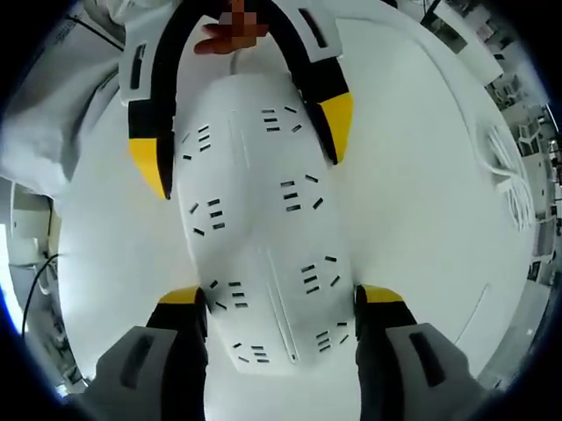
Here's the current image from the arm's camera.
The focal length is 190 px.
Does the spot at pixel (244,167) or the spot at pixel (425,143) sit farther from the camera?
The spot at pixel (425,143)
Estimate the distance that separates the spot at pixel (202,258) and the power strip @ (255,228). Report lengths in inches.
1.5 inches
What's the 3D distance the spot at pixel (425,143) to the spot at pixel (224,119), in inches?
6.8 inches
What's the as-the-crow-flies distance from the spot at pixel (244,167) to the spot at pixel (254,255), in inches?
1.8 inches
What's the as-the-crow-flies distance from the spot at pixel (187,202) to the spot at pixel (162,171), in inches?
1.0 inches
Compute the depth of the power strip @ (255,228) in camera coordinates. Report lengths in inches.
3.7 inches
How far away does the spot at pixel (224,119) sit from the point where this was shot, in inches?
3.7 inches
